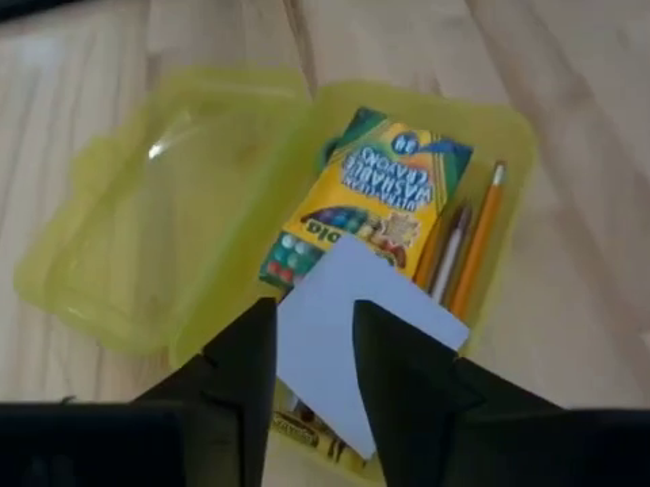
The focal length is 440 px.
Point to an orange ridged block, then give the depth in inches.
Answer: I'd need a view that shows the orange ridged block, and this one doesn't.
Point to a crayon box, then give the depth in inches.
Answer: [381, 190], 9.8 inches
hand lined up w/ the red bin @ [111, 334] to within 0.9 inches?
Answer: I can't find the red bin in this picture.
